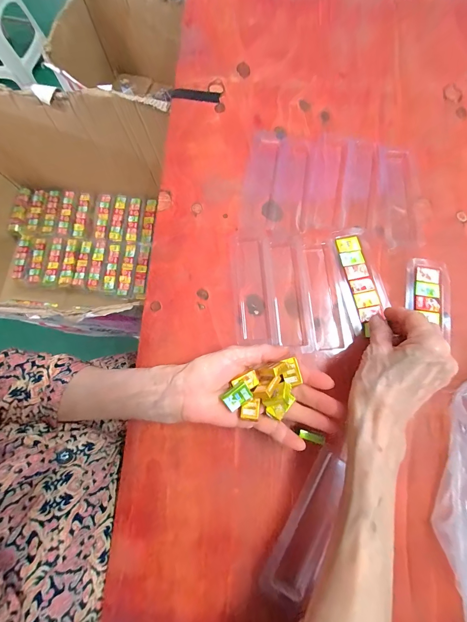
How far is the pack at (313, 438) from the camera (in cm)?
26.9
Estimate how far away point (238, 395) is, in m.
0.244
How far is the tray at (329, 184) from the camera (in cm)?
34.7
